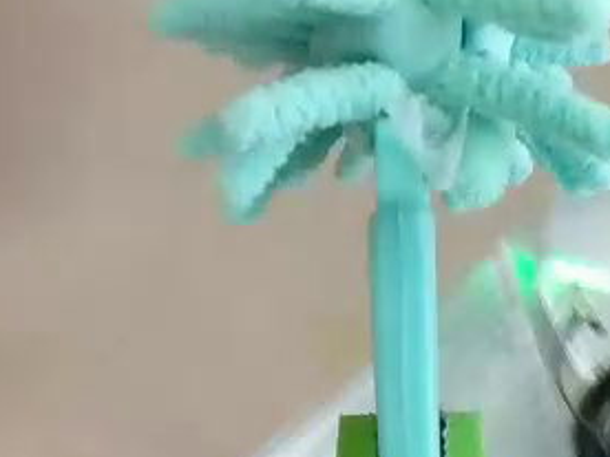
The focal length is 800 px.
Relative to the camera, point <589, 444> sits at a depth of 90.8 cm.
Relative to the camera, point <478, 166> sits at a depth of 11.9 cm.
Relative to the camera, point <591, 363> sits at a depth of 85.1 cm.
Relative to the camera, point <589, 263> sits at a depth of 78.0 cm.
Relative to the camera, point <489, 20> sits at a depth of 10.9 cm.
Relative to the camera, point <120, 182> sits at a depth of 38.1 cm.
